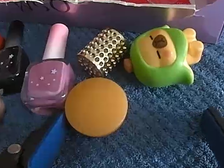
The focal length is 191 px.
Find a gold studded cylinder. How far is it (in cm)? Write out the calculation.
Pixel: (102, 51)
Edge pixels: (91, 40), (116, 65)
Size in the image = sqrt((116 - 91)^2 + (65 - 40)^2) = 35 px
Physical size: about 2.5 cm
Distance from the camera = focal length * physical size / size in the image = 191 * 2.5 / 35 = 13.6 cm
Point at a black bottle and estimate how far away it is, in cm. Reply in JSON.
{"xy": [7, 63], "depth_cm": 12.4}
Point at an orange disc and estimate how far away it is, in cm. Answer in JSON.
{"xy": [96, 110], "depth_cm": 10.5}
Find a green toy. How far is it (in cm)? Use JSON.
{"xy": [159, 55], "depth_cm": 11.3}
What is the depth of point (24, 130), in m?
0.110
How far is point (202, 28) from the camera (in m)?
0.143
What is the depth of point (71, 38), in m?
0.162
